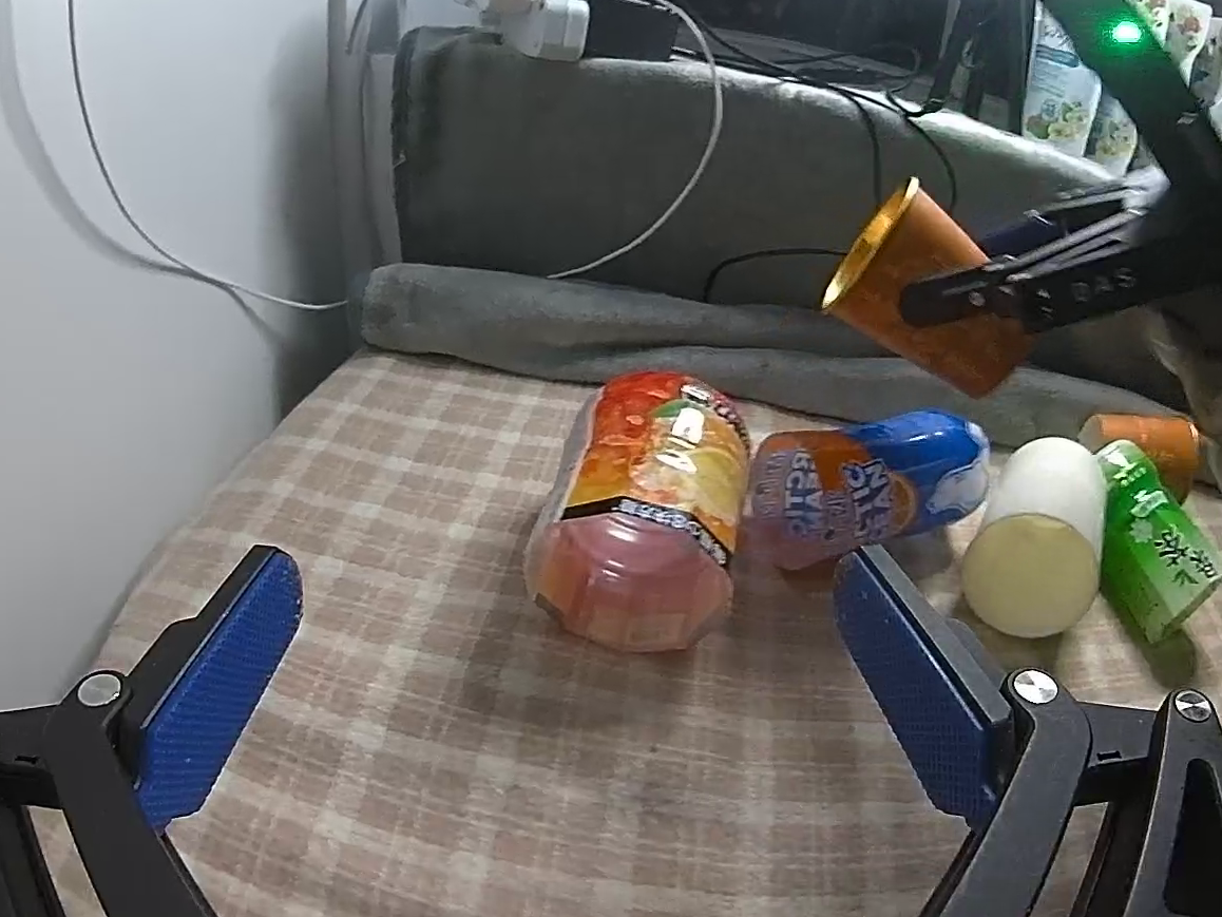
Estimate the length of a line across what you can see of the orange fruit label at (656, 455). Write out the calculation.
Actual size ≈ 6.6 cm
Endpoints: (586, 435), (745, 482)
Apparent size = √((745 − 586)² + (482 − 435)²) = 166 px
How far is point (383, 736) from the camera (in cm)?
20.1
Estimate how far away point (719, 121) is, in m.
0.360
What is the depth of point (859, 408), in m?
0.381
